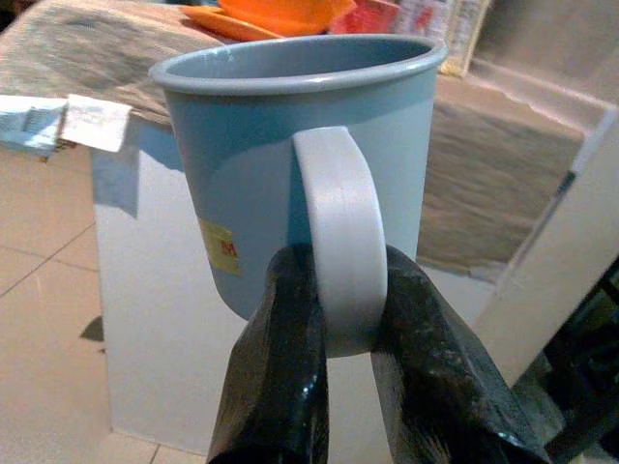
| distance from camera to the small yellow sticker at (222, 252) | 0.122 meters |
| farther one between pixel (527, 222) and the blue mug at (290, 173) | Pixel (527, 222) |
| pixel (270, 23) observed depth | 0.410 meters |
